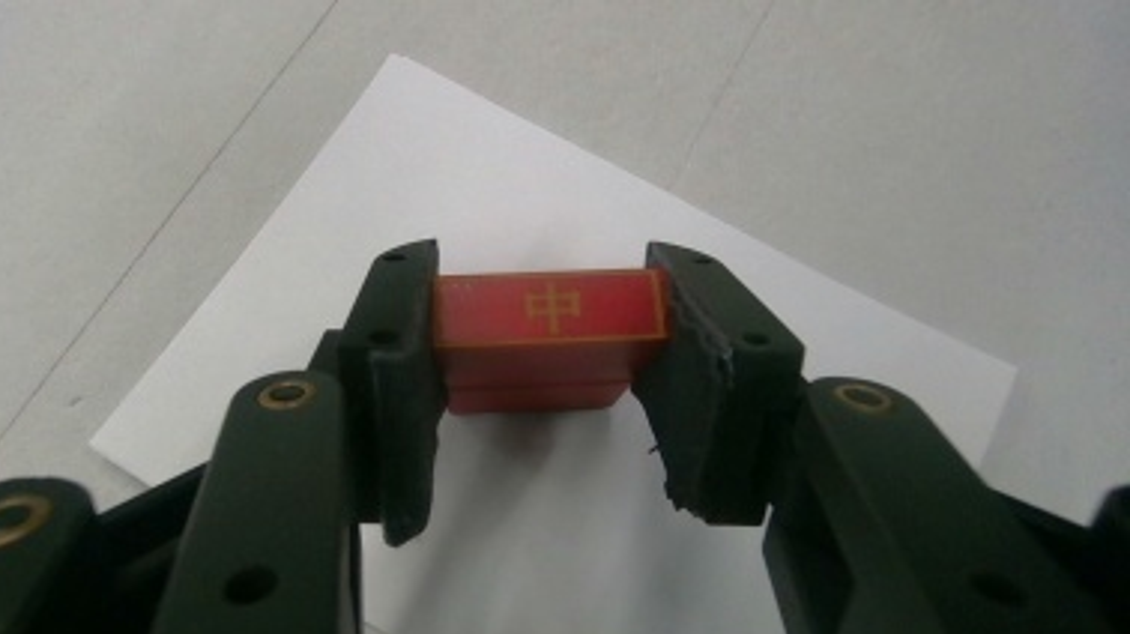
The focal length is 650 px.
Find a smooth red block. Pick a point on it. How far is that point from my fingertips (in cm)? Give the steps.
Where the fingertips would meet: at (525, 331), depth ≈ 10.8 cm
Smooth red block: at (545, 336), depth ≈ 8.0 cm
Ahead = object depth - fingertip depth = 8.0 - 10.8 = -2.8 cm
Right of the fingertips ≈ 0.1 cm
Down from the fingertips ≈ 0.2 cm
Total distance = √(ahead² + right² + down²) = √((-2.8)² + 0.1² + 0.2²) = 2.8 cm
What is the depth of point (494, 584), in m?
0.119
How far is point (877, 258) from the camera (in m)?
0.137
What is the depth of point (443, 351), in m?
0.082
